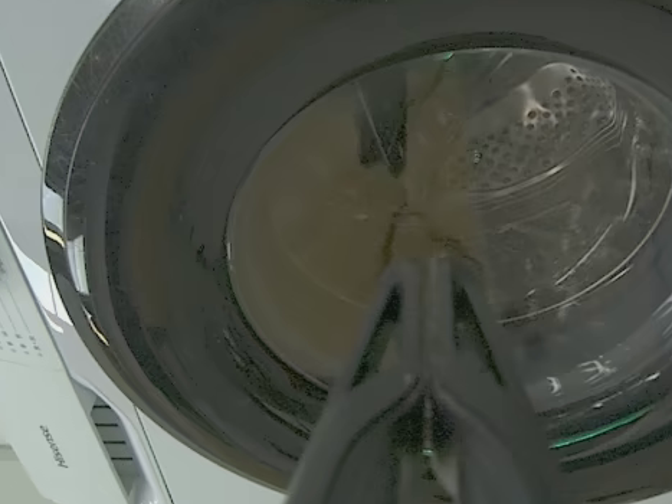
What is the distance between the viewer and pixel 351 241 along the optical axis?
1.503ft

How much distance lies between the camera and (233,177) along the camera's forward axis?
0.375 m

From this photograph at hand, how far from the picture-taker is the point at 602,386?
0.495 metres

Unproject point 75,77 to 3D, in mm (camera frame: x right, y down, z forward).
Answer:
(-116, -79, 329)

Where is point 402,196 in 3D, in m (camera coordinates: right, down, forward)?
(0.041, -0.035, 0.439)

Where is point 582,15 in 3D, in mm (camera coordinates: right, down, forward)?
(107, -104, 298)

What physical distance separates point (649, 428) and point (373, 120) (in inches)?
11.67

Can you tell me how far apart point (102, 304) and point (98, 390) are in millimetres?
143

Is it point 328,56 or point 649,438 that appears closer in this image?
point 328,56

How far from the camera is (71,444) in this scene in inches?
22.36

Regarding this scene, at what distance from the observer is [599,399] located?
19.54 inches

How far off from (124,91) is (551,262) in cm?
29.2

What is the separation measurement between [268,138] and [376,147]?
7.7 cm

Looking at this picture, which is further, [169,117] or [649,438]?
[649,438]

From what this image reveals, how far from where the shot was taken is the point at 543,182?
1.415ft

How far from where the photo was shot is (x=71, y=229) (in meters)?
0.376

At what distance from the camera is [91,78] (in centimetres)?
32.6

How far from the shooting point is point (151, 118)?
1.114 ft

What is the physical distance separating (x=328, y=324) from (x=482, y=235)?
0.399 feet

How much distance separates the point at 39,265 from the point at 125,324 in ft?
0.270
